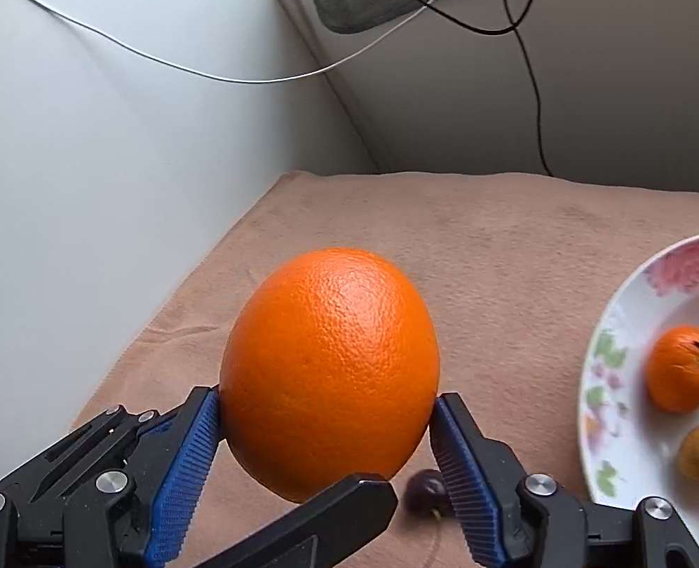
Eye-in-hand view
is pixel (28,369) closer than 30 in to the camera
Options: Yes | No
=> Yes
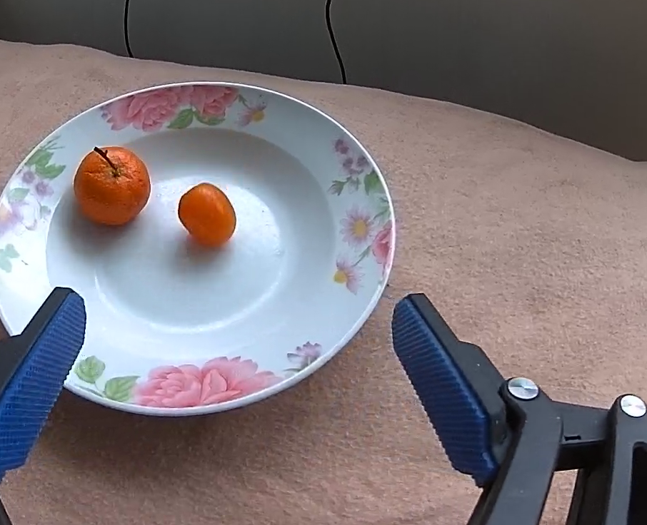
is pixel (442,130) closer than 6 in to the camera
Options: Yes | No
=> No
